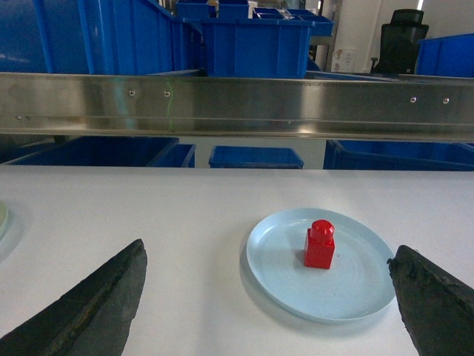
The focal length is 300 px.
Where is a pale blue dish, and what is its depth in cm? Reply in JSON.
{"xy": [320, 294], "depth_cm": 33.1}
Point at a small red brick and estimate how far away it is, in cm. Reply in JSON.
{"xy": [318, 245], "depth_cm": 34.5}
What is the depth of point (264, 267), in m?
0.363
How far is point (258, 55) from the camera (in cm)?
94.7
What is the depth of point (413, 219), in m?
0.469
